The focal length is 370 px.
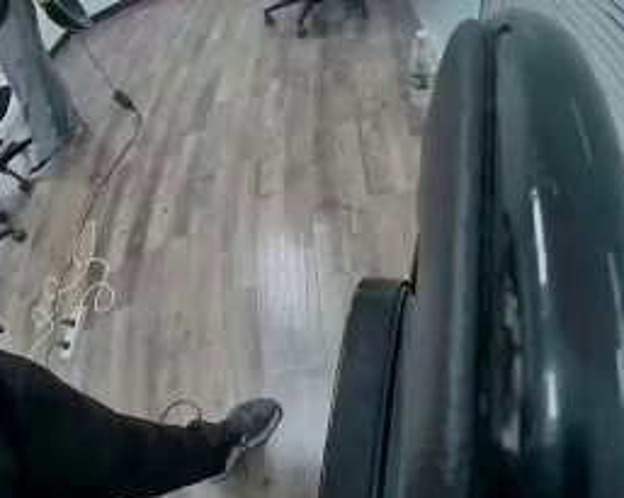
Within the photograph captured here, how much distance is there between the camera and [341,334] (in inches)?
44.96

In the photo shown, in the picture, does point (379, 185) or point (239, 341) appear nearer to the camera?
point (239, 341)

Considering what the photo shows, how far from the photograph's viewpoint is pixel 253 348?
1.221 metres

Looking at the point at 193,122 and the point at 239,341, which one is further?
the point at 193,122

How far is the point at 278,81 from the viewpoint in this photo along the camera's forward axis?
2112 millimetres

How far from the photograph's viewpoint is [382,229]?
52.39 inches

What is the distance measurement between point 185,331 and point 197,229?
43.3 centimetres

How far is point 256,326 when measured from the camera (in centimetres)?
126.5

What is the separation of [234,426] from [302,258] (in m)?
0.593

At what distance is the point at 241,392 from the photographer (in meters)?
1.151

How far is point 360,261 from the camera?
50.35 inches

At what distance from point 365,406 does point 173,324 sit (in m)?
0.819

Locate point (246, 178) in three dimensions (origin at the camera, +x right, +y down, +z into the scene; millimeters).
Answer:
(-274, -290, 1701)

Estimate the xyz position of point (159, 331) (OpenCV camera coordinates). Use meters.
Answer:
(-0.557, 0.264, 1.402)

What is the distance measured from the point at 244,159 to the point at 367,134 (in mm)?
540

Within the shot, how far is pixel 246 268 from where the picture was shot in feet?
4.654

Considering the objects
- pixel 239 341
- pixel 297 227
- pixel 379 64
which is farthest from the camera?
pixel 379 64

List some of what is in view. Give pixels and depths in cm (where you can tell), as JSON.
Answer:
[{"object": "backrest", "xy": [537, 353]}, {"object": "seat", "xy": [358, 406], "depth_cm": 86.9}]
